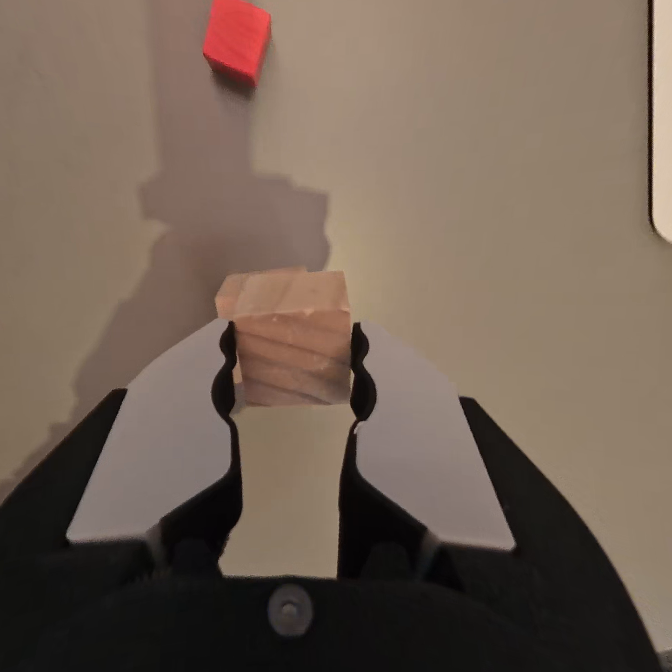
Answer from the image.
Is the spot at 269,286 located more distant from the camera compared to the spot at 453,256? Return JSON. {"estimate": false}
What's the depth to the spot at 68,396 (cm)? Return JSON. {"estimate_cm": 24.8}
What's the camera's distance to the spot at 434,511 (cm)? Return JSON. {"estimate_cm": 6.7}
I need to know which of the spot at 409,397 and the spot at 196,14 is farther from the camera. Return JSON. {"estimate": "spot at 196,14"}
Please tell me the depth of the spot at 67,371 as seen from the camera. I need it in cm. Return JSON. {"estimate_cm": 24.0}
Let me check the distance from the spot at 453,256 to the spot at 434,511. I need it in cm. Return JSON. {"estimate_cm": 20.8}
